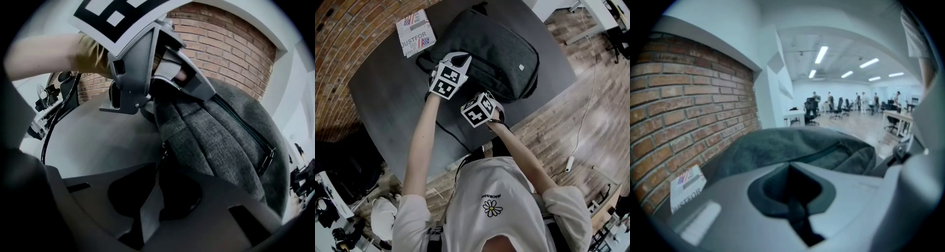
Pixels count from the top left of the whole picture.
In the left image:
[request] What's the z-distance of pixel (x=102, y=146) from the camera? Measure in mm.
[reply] Roughly 171mm.
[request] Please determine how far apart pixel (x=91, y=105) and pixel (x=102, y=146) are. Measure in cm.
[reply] Roughly 34.2cm.
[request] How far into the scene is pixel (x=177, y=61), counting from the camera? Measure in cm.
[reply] Roughly 6.5cm.
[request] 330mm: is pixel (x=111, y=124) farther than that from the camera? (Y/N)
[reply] N.
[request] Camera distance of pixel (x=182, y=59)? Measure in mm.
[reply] Roughly 61mm.
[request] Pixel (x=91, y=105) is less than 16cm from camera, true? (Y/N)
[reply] N.
